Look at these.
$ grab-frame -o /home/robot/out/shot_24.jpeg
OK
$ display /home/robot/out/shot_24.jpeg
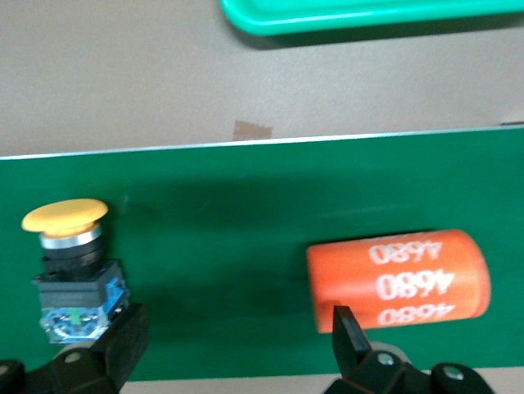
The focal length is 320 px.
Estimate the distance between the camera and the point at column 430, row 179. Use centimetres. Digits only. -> 17.7
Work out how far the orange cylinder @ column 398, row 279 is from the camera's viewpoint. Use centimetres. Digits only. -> 15.6
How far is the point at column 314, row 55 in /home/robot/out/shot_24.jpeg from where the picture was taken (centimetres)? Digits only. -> 23.1
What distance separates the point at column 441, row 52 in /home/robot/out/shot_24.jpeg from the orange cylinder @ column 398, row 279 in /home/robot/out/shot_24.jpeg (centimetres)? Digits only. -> 17.4
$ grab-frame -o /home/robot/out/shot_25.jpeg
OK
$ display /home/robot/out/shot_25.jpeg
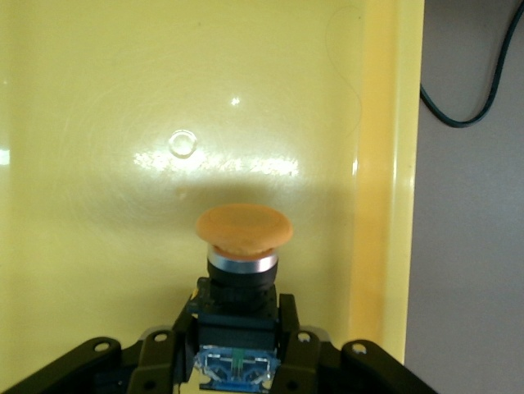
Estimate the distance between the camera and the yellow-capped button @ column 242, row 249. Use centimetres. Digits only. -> 12.6
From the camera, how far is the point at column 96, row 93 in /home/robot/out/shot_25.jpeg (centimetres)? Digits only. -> 18.4
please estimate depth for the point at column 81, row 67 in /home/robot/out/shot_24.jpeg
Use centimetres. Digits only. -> 23.7
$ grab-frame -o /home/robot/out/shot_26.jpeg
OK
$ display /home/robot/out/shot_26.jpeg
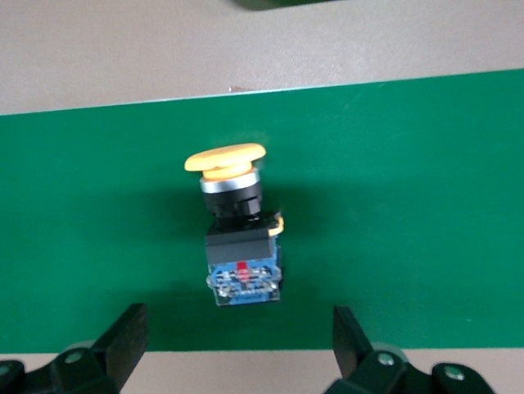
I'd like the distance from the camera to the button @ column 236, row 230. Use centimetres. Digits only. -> 14.6
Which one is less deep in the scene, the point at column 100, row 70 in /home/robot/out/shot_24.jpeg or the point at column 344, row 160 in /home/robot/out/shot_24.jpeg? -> point at column 344, row 160 in /home/robot/out/shot_24.jpeg
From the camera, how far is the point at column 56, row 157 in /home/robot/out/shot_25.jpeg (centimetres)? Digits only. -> 18.3
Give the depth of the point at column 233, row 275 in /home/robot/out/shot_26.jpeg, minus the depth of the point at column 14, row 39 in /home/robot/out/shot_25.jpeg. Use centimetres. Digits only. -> -2.7
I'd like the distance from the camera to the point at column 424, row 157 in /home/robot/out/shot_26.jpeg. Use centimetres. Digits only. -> 16.2
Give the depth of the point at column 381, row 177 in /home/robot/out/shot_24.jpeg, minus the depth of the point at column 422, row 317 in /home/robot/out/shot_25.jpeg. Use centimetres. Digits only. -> -3.6
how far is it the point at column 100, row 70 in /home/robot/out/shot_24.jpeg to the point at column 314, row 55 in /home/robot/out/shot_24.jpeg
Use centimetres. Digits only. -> 16.1
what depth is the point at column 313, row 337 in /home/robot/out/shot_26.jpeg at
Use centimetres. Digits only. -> 18.4
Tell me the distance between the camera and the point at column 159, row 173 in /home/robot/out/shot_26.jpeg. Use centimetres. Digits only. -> 17.5
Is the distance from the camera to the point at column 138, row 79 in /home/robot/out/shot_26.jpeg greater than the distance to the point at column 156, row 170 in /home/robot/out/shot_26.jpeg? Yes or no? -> Yes.
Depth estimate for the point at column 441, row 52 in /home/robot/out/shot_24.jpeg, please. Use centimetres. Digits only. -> 22.8
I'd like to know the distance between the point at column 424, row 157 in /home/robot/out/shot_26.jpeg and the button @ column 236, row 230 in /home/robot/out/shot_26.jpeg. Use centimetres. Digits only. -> 10.3
